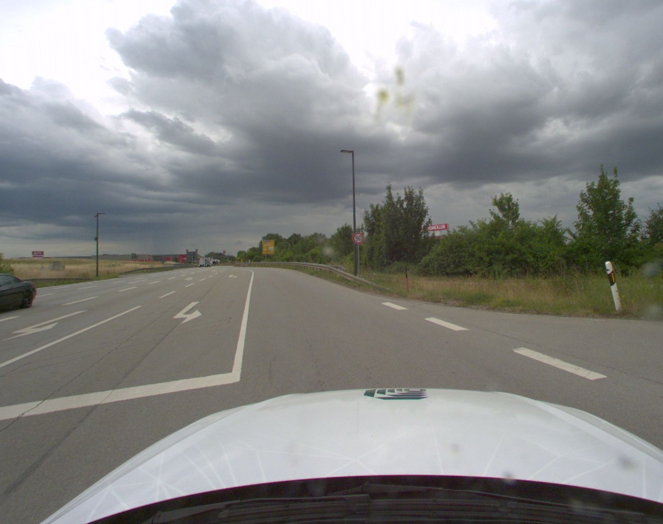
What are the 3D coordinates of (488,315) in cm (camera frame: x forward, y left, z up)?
(794, -347, -116)

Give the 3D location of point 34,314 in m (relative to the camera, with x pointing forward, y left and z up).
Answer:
(14.03, 9.33, -1.62)

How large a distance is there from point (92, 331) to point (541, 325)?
31.6ft

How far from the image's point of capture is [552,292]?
365 inches

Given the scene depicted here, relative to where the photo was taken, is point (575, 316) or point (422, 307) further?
point (422, 307)

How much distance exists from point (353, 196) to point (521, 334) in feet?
50.0

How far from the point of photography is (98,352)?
7.43 m

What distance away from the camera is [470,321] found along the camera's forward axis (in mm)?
7442

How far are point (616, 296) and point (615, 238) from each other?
36.5 ft

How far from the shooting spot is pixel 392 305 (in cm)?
1039

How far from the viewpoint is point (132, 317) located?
38.1 feet

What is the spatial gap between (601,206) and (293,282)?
1601cm

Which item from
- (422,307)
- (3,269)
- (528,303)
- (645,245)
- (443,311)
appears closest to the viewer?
(528,303)

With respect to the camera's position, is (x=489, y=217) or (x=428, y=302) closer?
(x=428, y=302)

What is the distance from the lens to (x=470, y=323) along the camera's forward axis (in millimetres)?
7306

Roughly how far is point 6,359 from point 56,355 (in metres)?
0.71

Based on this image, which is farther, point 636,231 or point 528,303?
point 636,231

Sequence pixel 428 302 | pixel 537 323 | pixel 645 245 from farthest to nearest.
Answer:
1. pixel 645 245
2. pixel 428 302
3. pixel 537 323

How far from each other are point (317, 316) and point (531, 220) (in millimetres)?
15306

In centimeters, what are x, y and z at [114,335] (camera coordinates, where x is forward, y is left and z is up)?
(887, 442, -150)

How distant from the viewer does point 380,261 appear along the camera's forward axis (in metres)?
28.5

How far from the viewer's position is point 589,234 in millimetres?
16170

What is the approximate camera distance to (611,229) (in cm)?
1596
